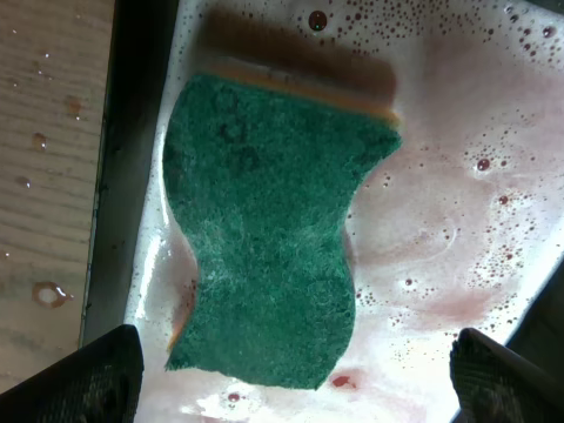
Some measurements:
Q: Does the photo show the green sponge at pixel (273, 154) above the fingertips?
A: Yes.
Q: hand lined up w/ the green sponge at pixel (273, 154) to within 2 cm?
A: No
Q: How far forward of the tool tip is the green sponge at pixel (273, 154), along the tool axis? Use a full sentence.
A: Looking down the gripper's axis, the fingertips are behind the green sponge at pixel (273, 154) by 5 cm.
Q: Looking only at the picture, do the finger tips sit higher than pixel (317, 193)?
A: No.
